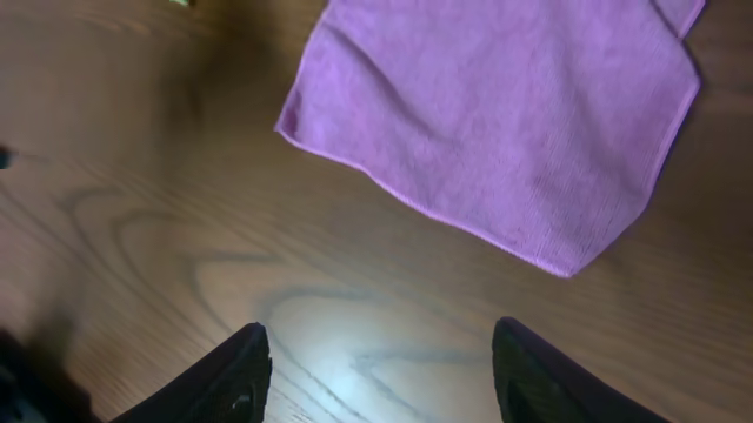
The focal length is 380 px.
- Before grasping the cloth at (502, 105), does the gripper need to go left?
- no
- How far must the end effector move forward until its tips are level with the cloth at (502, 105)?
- 0.212 m
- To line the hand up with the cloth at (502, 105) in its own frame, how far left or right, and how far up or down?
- right by 0.093 m; up by 0.026 m
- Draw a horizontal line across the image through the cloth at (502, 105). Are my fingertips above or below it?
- below
